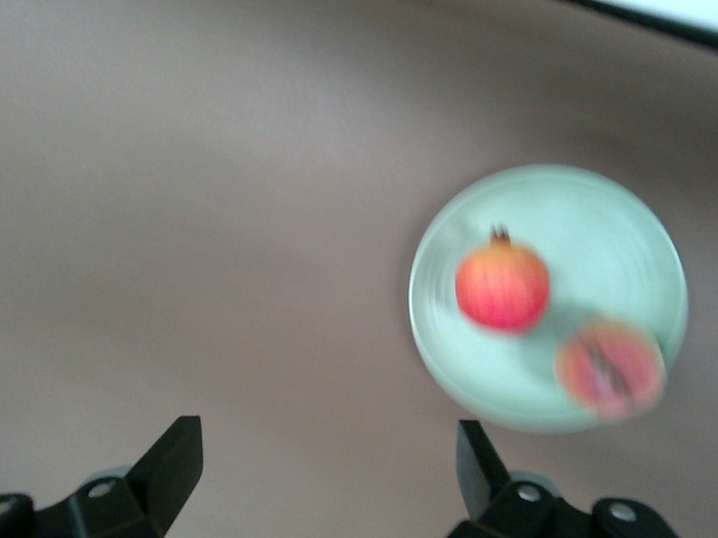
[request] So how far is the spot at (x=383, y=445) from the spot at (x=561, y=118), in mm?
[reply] 356
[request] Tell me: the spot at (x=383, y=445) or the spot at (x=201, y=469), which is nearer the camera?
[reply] spot at (x=201, y=469)
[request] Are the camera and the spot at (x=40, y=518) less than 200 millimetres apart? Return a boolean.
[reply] True
